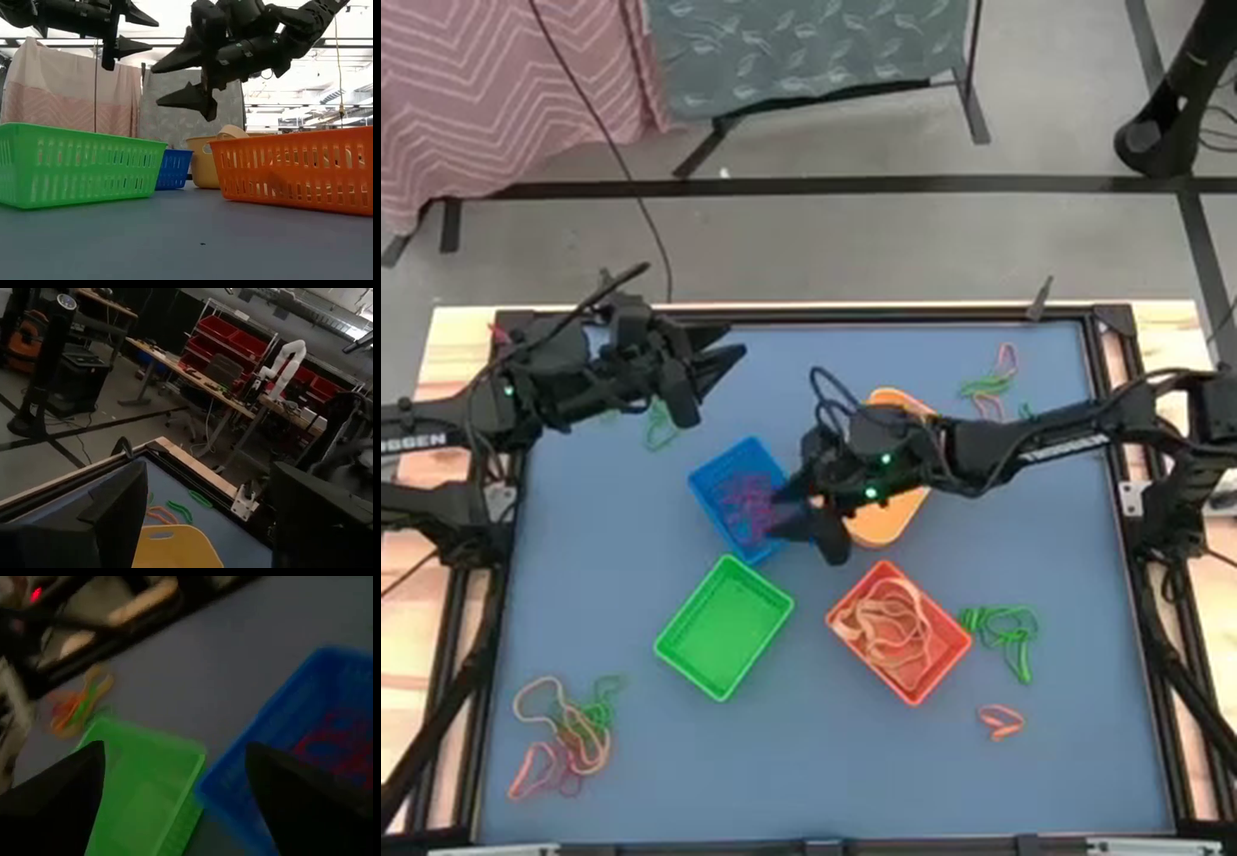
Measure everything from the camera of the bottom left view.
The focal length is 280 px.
How far in front of the tool tip does the blue basket at pixel x=327, y=738 sit along the tool axis, ignoring sideways offset (cm)? Roughly is fine. Reply in plain English.
Around 10cm to go.
How should I move, left or right, to get my gripper in line with the blue basket at pixel x=327, y=738? Reply in plain English.
From what I can see, right.
